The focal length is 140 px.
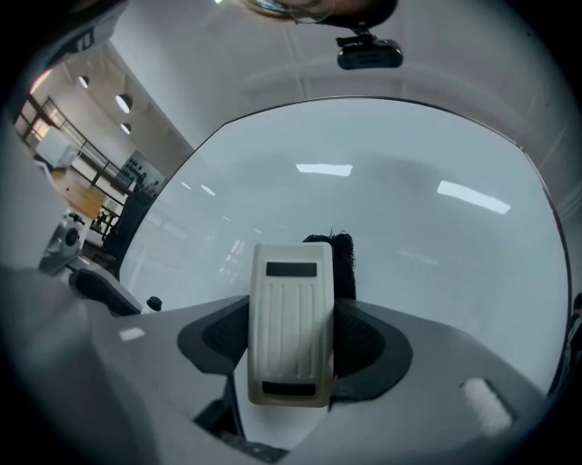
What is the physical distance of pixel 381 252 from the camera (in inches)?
4.81

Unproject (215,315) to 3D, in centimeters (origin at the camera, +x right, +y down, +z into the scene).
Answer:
(-3.9, 4.3, 5.7)

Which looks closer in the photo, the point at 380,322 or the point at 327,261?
the point at 380,322

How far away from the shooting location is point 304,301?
0.077m

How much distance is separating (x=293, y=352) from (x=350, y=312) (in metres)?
0.043

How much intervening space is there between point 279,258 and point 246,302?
3.6 cm

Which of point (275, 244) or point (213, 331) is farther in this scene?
point (275, 244)

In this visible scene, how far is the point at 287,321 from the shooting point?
0.241ft

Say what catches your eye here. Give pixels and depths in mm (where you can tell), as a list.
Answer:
- whiteboard (410,217)
- eraser (291,322): 73 mm

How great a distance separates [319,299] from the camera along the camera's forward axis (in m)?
0.078

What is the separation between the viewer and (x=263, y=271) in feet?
0.276

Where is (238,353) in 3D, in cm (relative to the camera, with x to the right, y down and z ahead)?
(-3.3, 7.6, 6.5)

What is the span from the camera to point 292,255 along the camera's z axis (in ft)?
0.288

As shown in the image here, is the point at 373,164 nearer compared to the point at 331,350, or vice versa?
the point at 331,350

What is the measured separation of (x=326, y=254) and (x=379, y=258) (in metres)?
0.072

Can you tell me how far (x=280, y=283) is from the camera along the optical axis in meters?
0.082

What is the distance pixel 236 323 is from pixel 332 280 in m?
0.064

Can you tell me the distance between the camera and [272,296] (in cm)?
7.9
